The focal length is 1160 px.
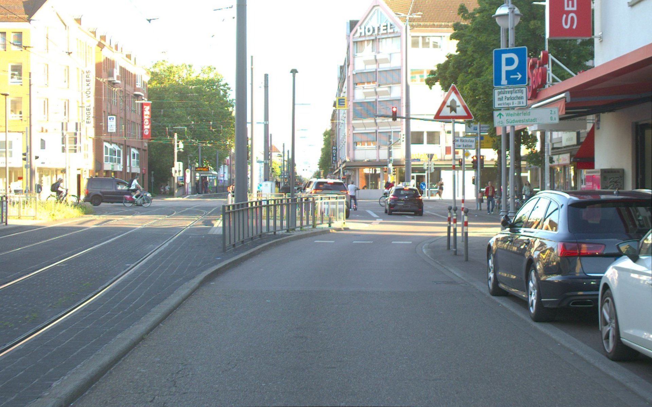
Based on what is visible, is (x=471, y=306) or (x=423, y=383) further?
(x=471, y=306)

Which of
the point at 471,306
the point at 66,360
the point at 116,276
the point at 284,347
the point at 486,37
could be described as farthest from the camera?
the point at 486,37

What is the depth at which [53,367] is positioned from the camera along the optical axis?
920cm

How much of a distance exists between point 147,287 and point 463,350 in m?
6.27

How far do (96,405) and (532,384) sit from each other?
132 inches

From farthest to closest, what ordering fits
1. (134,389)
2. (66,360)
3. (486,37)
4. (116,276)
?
(486,37) → (116,276) → (66,360) → (134,389)

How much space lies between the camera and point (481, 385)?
9.00m

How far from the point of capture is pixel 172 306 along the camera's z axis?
44.6 ft

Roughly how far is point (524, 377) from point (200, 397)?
2.74 meters

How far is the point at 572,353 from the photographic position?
10.8 m

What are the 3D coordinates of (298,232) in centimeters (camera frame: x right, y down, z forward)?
(-69, 91, 3165)

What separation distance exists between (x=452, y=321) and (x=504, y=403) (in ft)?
16.3

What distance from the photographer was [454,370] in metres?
9.69

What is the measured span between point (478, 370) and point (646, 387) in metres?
1.46

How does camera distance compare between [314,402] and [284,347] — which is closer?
[314,402]

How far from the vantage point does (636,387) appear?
883 cm

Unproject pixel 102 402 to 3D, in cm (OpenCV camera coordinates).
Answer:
(-155, 142, 816)

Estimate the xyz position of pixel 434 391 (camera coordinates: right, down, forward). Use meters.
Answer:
(0.83, 1.42, 8.67)

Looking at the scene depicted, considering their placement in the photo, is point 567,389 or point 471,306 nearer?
point 567,389

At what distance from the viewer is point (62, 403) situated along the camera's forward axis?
7.76 m

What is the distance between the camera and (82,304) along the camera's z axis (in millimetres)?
14012

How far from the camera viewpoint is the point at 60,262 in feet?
68.3

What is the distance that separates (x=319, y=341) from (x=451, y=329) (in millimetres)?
1797
